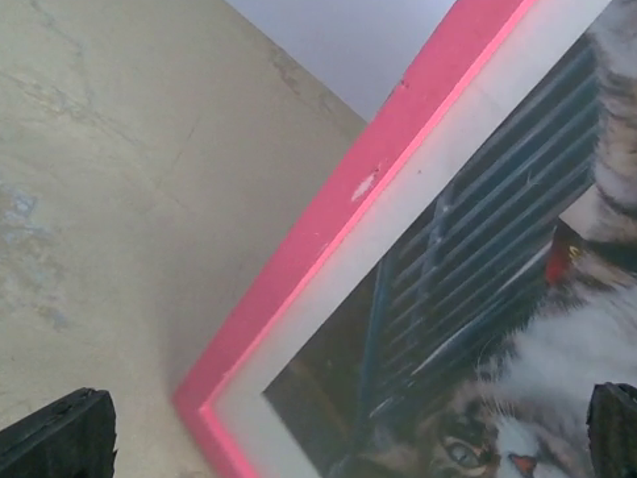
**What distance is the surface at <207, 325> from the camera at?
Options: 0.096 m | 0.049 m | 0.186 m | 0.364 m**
0.364 m

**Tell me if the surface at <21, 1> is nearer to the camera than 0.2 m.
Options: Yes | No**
No

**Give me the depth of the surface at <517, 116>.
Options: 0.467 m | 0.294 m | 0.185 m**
0.185 m

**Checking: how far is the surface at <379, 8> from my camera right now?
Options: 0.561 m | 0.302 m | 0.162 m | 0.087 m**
0.561 m

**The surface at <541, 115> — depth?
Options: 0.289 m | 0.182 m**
0.182 m

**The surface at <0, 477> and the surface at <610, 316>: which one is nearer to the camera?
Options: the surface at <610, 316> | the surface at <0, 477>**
the surface at <0, 477>

